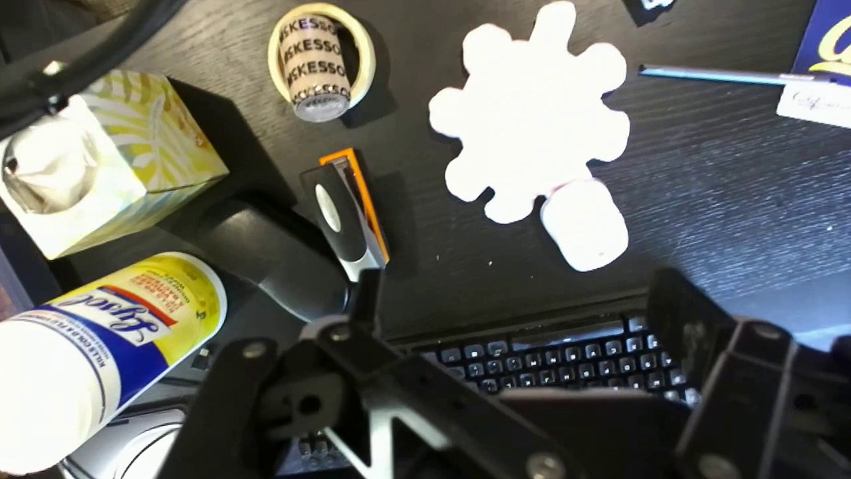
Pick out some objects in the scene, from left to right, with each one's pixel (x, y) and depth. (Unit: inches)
Lysol wipes canister: [70, 363]; 13.5 in
floral tissue box: [125, 152]; 14.6 in
black computer mouse: [254, 243]; 18.5 in
small printed cup: [306, 66]; 15.6 in
black stapler: [338, 193]; 16.1 in
tape roll: [363, 42]; 16.8 in
white flower-shaped coaster: [528, 118]; 17.0 in
small white object: [582, 217]; 17.0 in
black computer keyboard: [619, 350]; 18.2 in
blue pen: [738, 76]; 16.5 in

